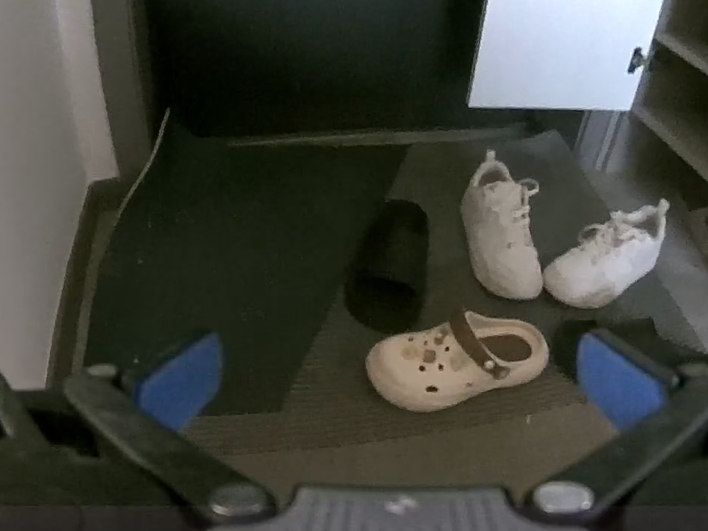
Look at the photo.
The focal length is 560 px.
The real width of the pale shoe @ (432, 370) is roughly 0.10 m.
Going straight from the pale shoe @ (432, 370) to the white sneaker @ (494, 207) covers 0.34 m.
